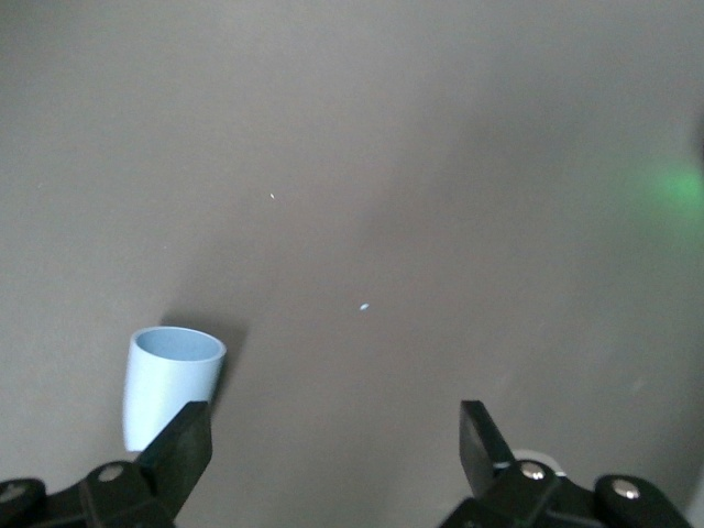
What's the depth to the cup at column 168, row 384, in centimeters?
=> 37.0 centimeters
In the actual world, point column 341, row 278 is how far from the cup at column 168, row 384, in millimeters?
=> 192 millimeters
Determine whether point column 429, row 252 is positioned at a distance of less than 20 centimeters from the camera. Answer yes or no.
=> no
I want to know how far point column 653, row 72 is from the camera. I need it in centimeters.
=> 52.1 centimeters
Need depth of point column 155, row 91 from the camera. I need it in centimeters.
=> 39.7 centimeters
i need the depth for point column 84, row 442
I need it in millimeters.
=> 409 millimeters
